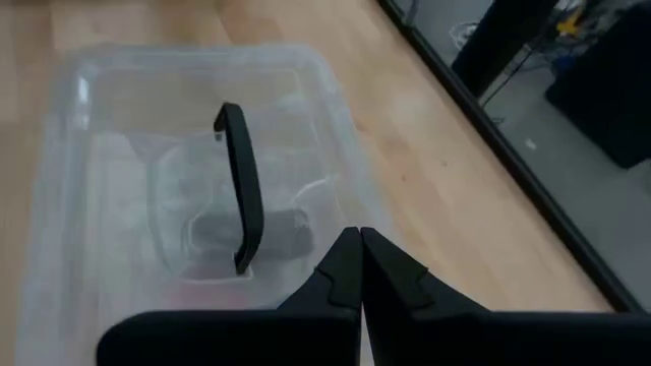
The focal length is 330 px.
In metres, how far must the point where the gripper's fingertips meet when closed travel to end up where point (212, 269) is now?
0.254

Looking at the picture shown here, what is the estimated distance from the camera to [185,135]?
390 mm

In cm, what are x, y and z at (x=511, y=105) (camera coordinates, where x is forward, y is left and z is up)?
(193.5, -107.9, 46.7)

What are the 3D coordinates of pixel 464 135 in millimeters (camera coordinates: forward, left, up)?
(491, -203, 72)

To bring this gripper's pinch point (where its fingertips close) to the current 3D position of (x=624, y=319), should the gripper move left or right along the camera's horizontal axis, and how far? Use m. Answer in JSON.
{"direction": "right", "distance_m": 0.020}

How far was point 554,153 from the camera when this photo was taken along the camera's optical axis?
1802 mm

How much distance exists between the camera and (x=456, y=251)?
0.389 metres

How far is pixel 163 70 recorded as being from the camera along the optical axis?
431 mm

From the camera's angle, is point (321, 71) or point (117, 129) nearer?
point (117, 129)

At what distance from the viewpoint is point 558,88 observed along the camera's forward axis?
197.4 centimetres

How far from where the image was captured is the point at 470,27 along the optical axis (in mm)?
2163

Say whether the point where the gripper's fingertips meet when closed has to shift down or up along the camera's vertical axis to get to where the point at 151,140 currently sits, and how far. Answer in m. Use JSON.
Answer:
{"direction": "up", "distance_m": 0.068}

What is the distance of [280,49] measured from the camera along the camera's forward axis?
0.501m

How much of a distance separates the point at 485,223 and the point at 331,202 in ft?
0.664

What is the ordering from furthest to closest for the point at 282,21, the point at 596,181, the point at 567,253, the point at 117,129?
the point at 596,181
the point at 282,21
the point at 567,253
the point at 117,129

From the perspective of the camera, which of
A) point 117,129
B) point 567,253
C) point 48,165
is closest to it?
point 48,165

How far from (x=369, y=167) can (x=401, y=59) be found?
23.8 cm

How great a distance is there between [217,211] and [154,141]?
116 mm

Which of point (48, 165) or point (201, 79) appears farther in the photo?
point (201, 79)

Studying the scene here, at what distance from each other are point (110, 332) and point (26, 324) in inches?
13.36

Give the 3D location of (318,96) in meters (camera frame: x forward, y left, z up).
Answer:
(0.469, 0.014, 0.125)

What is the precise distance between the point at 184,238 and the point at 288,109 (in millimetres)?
213

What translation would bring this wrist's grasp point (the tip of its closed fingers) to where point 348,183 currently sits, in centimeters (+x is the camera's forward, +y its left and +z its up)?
(29.5, -1.3, 1.9)

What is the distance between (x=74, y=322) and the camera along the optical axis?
275 mm

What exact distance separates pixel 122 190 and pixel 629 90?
2.273 m

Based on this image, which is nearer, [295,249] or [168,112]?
[295,249]

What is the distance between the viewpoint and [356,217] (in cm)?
38.3
